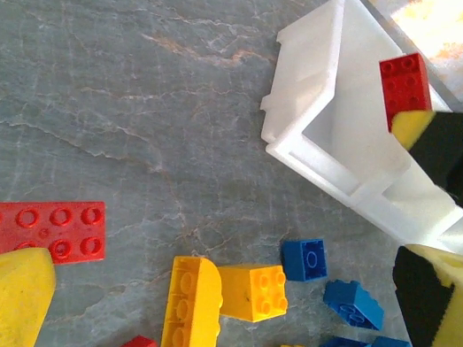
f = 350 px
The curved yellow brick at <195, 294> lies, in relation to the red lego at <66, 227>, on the right side of it in the image.
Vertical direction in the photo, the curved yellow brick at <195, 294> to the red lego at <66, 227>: up.
